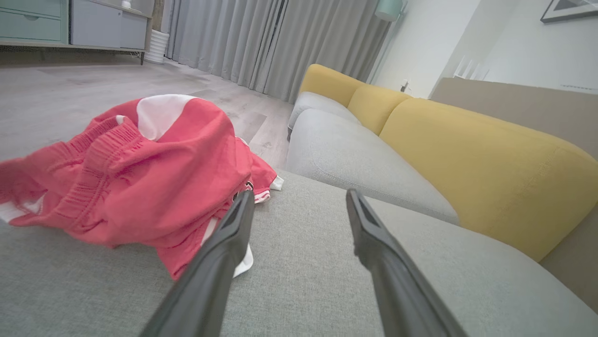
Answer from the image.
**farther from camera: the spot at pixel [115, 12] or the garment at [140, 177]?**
The spot at pixel [115, 12].

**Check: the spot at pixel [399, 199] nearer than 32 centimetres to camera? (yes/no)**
No.

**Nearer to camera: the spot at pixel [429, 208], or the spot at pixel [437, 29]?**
The spot at pixel [429, 208].

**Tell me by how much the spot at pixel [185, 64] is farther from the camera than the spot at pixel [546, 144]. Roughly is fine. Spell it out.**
Two hundred seventy-three centimetres.

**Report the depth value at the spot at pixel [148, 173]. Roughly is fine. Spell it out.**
Fifteen centimetres.

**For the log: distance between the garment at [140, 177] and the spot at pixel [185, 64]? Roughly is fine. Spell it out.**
Three hundred ninety-eight centimetres.

